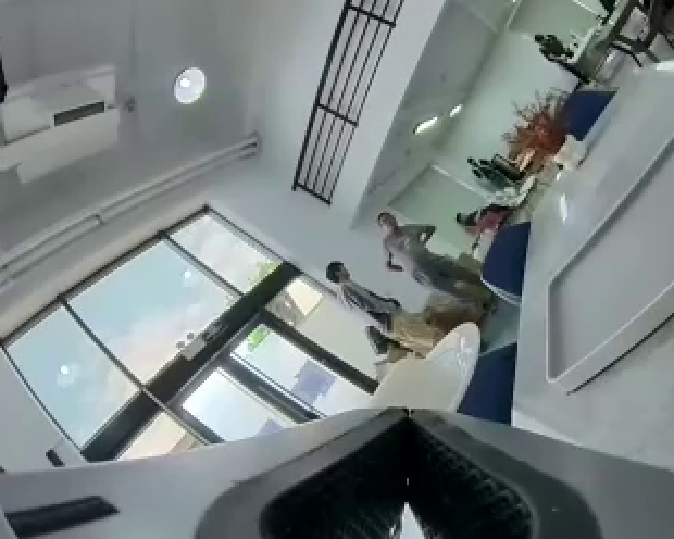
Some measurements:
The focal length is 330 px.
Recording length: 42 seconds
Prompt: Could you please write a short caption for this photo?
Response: A tilted view of a bright white room where people stand and sit beyond a table.

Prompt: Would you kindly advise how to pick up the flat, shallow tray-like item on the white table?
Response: Grip it by its raised rim and keep it level.

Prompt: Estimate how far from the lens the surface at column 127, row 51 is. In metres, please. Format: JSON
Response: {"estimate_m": 3.22}

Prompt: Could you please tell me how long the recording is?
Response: 42 seconds

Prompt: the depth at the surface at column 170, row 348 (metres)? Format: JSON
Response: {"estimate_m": 3.48}

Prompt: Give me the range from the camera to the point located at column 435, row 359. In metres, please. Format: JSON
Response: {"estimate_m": 0.26}

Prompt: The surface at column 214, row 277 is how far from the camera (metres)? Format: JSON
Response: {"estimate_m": 4.14}

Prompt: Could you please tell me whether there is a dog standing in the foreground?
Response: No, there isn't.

